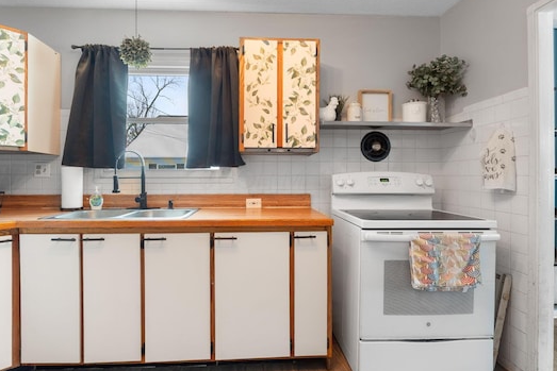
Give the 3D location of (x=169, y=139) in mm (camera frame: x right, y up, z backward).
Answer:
(-853, 359, -2718)

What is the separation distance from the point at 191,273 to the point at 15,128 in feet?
4.79

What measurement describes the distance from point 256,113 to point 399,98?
125 centimetres

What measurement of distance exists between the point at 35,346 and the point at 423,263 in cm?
219

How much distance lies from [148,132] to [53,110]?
67 cm

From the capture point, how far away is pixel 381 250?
6.45ft

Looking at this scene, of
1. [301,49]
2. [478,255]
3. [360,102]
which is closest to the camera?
[478,255]

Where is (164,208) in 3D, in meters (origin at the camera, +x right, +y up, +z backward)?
(-0.85, -0.17, -2.58)

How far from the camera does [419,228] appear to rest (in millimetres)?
1980

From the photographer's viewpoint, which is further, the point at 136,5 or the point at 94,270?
the point at 136,5

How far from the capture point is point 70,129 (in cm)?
244

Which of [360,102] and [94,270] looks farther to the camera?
[360,102]

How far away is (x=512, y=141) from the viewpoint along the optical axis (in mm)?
2094

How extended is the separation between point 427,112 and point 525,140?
0.86 meters

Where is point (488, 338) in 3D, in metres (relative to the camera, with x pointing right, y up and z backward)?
(1.17, -0.85, -2.02)

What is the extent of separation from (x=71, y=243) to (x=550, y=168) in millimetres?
2643

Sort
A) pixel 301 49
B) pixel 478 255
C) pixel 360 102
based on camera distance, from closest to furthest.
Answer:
1. pixel 478 255
2. pixel 301 49
3. pixel 360 102

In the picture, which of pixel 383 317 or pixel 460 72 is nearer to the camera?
pixel 383 317

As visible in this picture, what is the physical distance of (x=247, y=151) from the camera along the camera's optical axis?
2427mm

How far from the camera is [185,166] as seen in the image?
8.63 ft

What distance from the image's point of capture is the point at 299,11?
270cm

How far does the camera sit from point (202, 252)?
201 cm

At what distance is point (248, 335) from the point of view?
205cm
